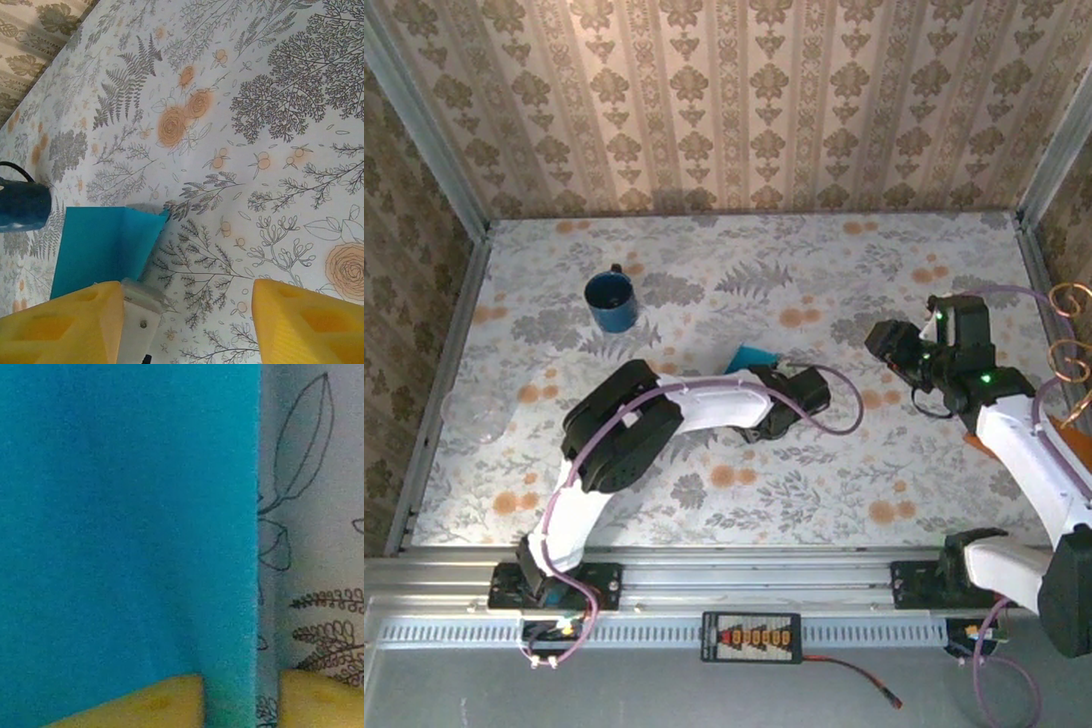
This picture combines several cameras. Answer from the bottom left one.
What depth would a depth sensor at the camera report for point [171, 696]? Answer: 8.4 cm
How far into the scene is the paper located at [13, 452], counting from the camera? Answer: 9.7 cm
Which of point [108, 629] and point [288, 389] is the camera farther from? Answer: Point [108, 629]
